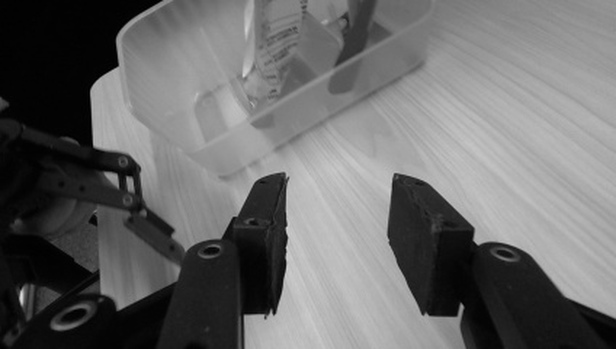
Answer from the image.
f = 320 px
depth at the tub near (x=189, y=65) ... 31.2 cm
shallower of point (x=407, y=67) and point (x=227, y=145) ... point (x=227, y=145)
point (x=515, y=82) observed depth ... 23.9 cm
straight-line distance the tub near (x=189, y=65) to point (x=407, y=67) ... 20.7 cm
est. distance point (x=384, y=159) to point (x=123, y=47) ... 22.6 cm
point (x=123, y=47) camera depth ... 25.4 cm
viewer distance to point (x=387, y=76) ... 26.3 cm
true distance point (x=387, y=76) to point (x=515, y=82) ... 9.6 cm
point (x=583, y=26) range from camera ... 24.7 cm
